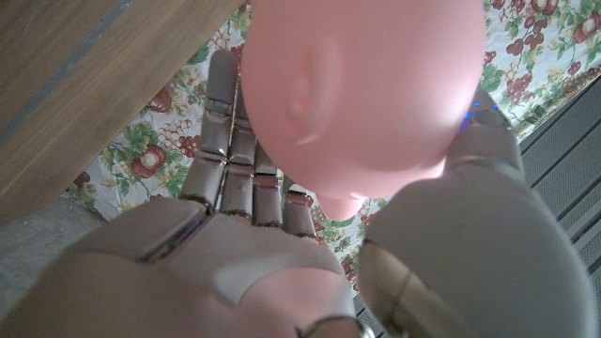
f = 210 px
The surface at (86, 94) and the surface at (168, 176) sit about 267 mm from each other.
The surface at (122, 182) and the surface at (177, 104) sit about 243 mm from each other.
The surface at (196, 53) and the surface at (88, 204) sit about 465 mm from each other.
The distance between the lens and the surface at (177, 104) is 531 mm.
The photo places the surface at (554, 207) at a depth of 1145 mm.
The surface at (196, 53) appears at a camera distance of 510 mm.
